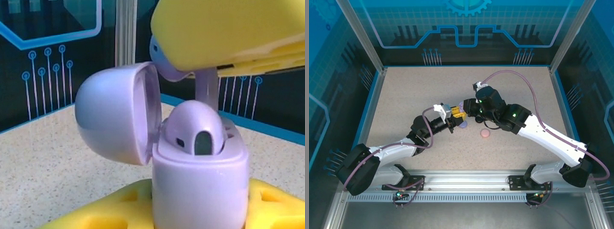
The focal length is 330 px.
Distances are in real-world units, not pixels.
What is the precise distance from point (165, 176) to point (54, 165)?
532mm

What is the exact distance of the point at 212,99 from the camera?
0.08 metres

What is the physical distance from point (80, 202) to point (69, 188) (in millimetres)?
38

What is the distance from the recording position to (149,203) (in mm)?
76

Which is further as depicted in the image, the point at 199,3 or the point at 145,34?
the point at 145,34

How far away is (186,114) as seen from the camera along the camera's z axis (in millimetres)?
65

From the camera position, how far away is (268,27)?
0.06m

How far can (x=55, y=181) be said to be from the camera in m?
0.53

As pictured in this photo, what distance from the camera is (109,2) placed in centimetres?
81.0

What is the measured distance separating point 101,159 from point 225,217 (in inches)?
21.00

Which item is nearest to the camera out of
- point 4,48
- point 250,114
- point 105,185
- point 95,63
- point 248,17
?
point 248,17

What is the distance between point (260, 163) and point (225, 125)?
538 mm

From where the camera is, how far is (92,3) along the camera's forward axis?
770 millimetres

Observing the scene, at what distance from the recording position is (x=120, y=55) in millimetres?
886

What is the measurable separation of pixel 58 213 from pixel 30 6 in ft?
1.31

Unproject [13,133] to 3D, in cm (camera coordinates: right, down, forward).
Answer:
(-25.5, 3.3, 65.6)

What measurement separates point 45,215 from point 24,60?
13.37 inches

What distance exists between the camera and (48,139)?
0.64m

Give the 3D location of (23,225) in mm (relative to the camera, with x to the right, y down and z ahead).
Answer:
(-157, 136, 447)

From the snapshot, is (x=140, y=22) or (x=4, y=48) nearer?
(x=4, y=48)

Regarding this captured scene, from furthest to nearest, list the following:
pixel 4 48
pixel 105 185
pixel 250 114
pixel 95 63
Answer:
pixel 95 63
pixel 250 114
pixel 4 48
pixel 105 185

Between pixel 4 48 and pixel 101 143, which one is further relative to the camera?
pixel 4 48

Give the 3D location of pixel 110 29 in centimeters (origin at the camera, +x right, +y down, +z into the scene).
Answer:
(-10.5, -21.6, 84.3)
